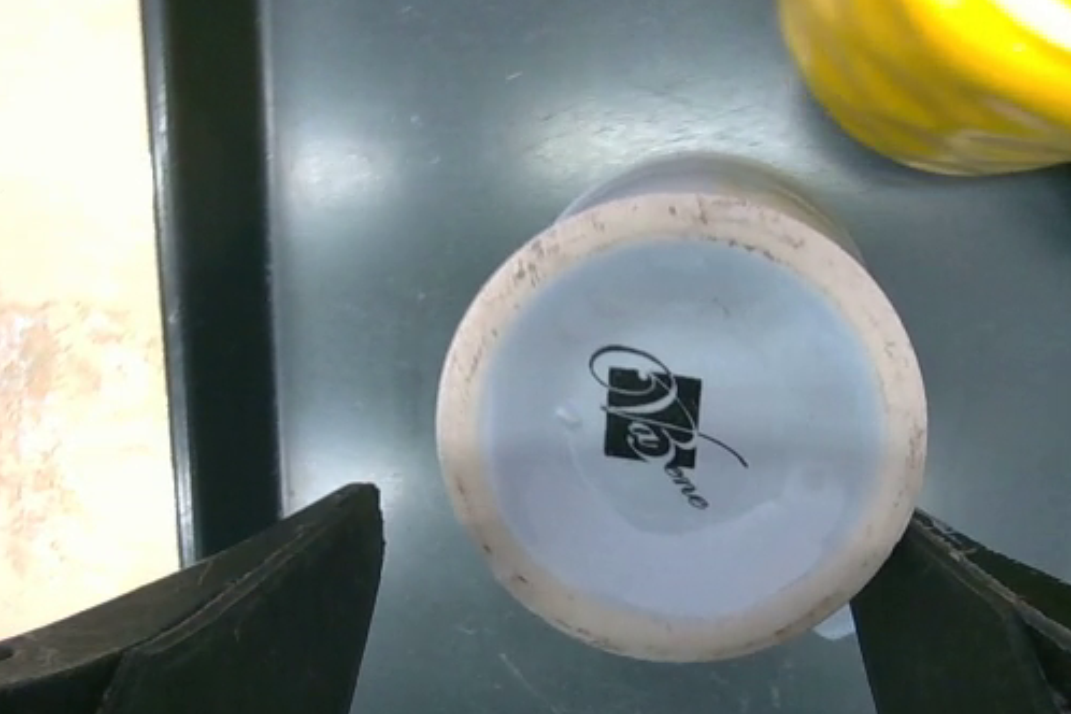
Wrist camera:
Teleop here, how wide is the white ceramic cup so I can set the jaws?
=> 0.061 m
